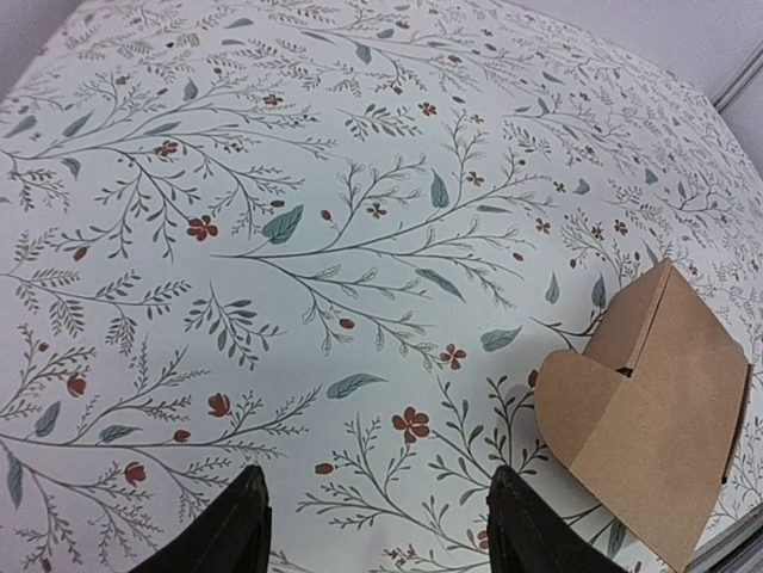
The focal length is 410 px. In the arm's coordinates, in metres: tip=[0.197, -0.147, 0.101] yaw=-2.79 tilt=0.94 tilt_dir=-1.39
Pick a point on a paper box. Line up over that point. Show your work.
Paper box: at (656, 406)
Going straight down, the gripper lands at: (330, 482)
Offset right in the image ≈ 0.156 m
Offset up in the image ≈ 0.026 m
Image right, in the arm's axes = (cos(yaw), sin(yaw)) = (cos(-2.79), sin(-2.79)) = (-0.939, -0.344)
Image up, in the arm's axes = (-sin(yaw), cos(yaw)) = (0.344, -0.939)
Move = offset right * image right + offset up * image up = 0.156 * (-0.939, -0.344) + 0.026 * (0.344, -0.939) = (-0.138, -0.078) m
Target = tip + move = (0.197, -0.147) + (-0.138, -0.078) = (0.059, -0.225) m
Distance to move = sqrt((-0.138)^2 + (-0.078)^2) = 0.159 m
Lined up to begin with (within 0.02 m)? 0.159 >= 0.02, so no
